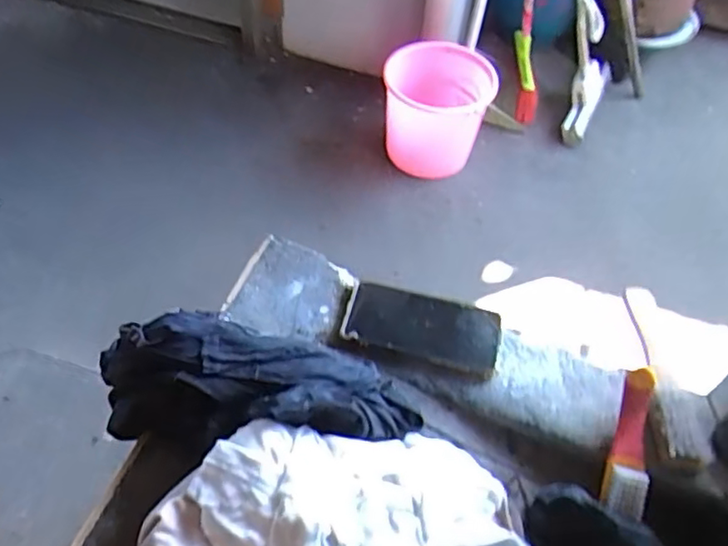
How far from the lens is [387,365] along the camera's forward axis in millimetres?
599

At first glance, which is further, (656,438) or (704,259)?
(704,259)

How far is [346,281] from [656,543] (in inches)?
13.88

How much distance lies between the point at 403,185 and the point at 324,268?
1303 mm

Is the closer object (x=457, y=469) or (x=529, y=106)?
(x=457, y=469)

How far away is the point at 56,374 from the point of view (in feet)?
4.354

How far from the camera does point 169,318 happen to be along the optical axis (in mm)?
511

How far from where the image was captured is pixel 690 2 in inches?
83.31

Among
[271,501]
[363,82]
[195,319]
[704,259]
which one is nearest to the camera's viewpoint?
[271,501]

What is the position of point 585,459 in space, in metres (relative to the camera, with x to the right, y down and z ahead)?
(0.199, 0.168, 0.581)

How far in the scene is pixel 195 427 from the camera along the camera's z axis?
481mm

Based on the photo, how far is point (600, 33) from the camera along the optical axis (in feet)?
6.433

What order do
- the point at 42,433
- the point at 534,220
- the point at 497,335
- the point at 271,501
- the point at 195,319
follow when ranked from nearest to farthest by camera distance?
the point at 271,501 → the point at 195,319 → the point at 497,335 → the point at 42,433 → the point at 534,220

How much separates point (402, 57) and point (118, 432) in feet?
5.174

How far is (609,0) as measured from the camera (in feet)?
7.101

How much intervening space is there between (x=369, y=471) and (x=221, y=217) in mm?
1568

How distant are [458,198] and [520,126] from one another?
1.201 feet

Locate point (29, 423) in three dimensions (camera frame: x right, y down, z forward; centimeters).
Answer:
(-70.1, 31.5, 127.7)

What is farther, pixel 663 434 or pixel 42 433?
pixel 42 433

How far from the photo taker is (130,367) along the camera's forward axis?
51.0 cm

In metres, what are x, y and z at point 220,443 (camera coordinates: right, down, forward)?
(-0.104, 0.122, 0.446)

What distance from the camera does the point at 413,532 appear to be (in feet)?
1.390

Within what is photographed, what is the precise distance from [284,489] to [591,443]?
0.303 m
